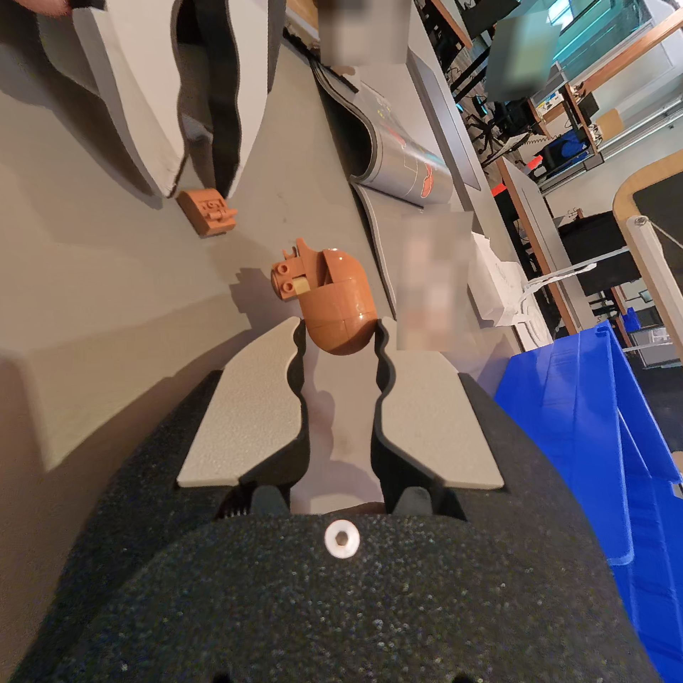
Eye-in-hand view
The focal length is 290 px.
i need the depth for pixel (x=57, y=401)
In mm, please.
Maybe 98 millimetres.
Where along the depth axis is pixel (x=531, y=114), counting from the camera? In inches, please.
Maybe 131.8 inches.
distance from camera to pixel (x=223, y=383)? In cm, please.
That's 8.7 centimetres.
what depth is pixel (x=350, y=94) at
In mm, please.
That's 285 millimetres.
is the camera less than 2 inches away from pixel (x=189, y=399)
No
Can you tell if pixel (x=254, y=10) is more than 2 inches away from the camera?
Yes
